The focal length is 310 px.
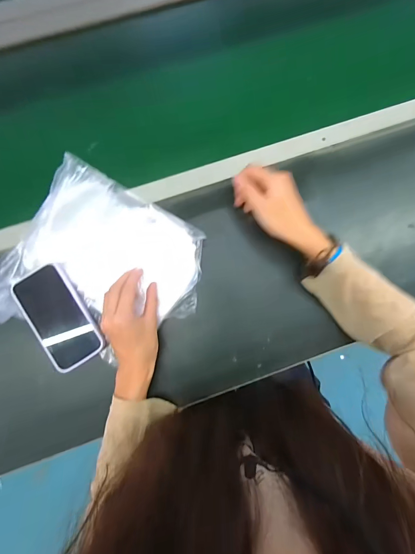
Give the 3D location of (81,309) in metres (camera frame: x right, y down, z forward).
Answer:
(-0.180, 0.043, 0.457)

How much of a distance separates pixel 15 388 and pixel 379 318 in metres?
0.951

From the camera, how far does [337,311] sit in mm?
437

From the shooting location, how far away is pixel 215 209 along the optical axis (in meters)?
0.513

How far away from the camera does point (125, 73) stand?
2.802 ft

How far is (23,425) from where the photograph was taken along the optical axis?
2.982 feet

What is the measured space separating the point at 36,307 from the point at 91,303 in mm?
76

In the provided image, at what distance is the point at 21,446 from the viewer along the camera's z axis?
94.0 centimetres

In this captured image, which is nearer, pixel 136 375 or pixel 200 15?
pixel 136 375

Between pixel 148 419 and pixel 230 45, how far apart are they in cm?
101.6

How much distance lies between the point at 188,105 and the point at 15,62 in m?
0.476

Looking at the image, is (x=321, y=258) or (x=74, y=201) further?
(x=74, y=201)

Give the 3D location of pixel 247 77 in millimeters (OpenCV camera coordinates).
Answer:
(129, -634, 919)

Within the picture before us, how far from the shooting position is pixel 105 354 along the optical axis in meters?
0.465

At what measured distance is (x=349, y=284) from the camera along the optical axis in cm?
39.8

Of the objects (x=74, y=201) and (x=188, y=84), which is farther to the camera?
(x=188, y=84)

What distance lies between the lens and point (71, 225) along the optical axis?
0.461 metres

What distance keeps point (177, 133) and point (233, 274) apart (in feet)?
2.151

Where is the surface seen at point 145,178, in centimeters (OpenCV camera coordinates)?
(-20.1, -33.0, 99.9)

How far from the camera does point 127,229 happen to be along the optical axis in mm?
485

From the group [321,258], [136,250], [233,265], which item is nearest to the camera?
[321,258]

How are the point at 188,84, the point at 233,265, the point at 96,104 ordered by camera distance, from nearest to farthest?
the point at 233,265 → the point at 96,104 → the point at 188,84

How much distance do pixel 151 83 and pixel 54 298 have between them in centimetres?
76.4
